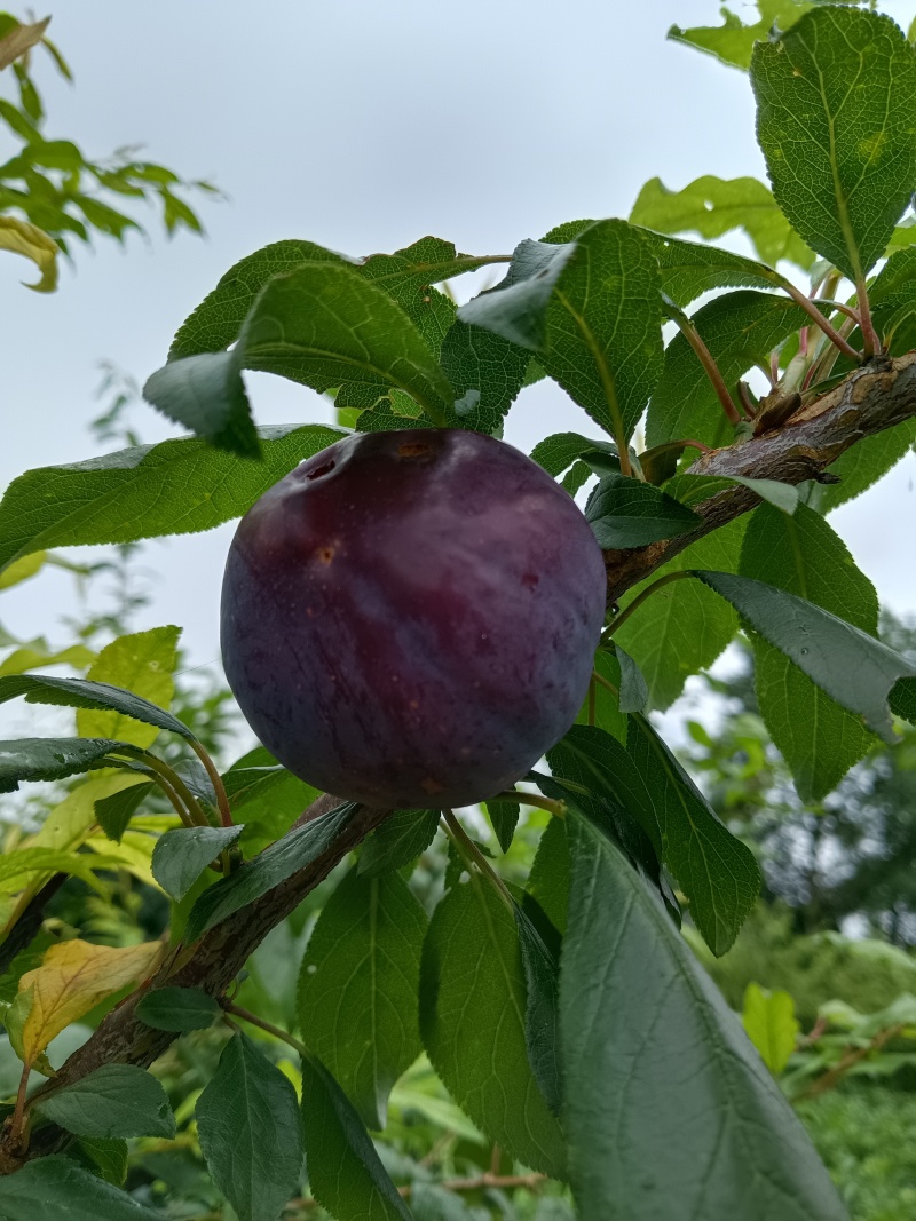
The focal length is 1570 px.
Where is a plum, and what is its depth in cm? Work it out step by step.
Location: (412, 616)
Opposite edges: (266, 744), (562, 491)
Size in the image = sqrt((562 - 266)^2 + (744 - 491)^2) = 389 px
True size ≈ 4.6 cm
Depth = focal length * true size / size in the image = 1570 * 4.6 / 389 = 18.6 cm
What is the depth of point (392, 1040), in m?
0.27
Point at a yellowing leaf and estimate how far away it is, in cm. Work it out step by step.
Location: (78, 985)
Opposite edges: (22, 1027), (159, 942)
Size in the image = sqrt((159 - 22)^2 + (1027 - 942)^2) = 161 px
True size ≈ 2.4 cm
Depth = focal length * true size / size in the image = 1570 * 2.4 / 161 = 23.4 cm
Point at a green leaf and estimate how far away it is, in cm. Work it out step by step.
Location: (483, 1023)
Opposite edges: (450, 892), (528, 1165)
Size in the image = sqrt((528 - 450)^2 + (1165 - 892)^2) = 284 px
True size ≈ 4.6 cm
Depth = focal length * true size / size in the image = 1570 * 4.6 / 284 = 25.4 cm
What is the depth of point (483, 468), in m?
0.19
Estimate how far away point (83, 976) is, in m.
0.23
